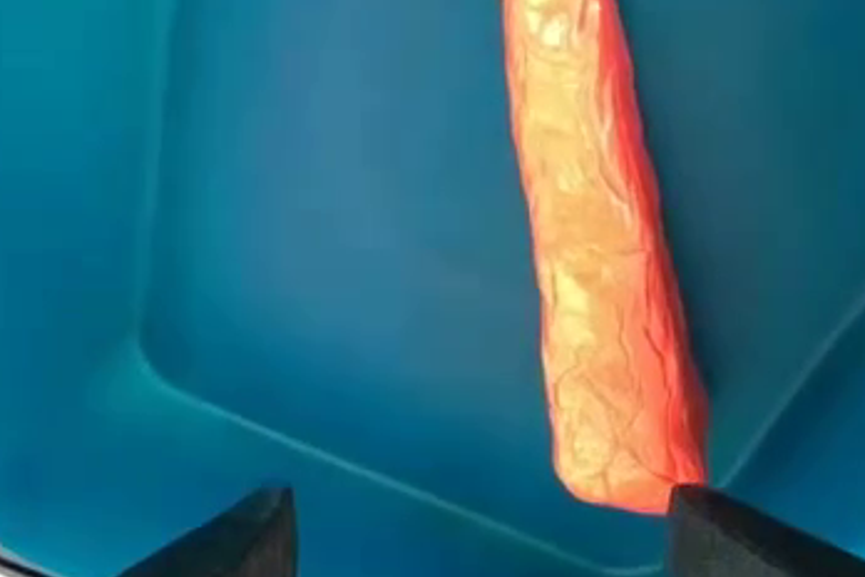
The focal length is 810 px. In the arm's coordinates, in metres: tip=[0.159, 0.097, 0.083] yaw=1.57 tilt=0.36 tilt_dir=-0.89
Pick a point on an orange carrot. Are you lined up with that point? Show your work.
Orange carrot: pixel (602, 279)
Going straight down, the gripper lands at: (551, 308)
Gap right in the picture ≈ 0.009 m
Gap up in the picture ≈ 0.007 m
Picture right, in the arm's axes = (cos(yaw), sin(yaw)) = (cos(1.57), sin(1.57)) = (0.001, 1.000)
Picture up, in the arm's axes = (-sin(yaw), cos(yaw)) = (-1.000, 0.001)
Move = gap right × picture right + gap up × picture up = 0.009 × (0.001, 1.000) + 0.007 × (-1.000, 0.001) = (-0.007, 0.009) m
Target = tip + move = (0.159, 0.097) + (-0.007, 0.009) = (0.152, 0.106) m
Distance to move = √((-0.007)² + 0.009²) = 0.011 m
Lined up (within 0.02 m)? 0.011 < 0.02, so yes
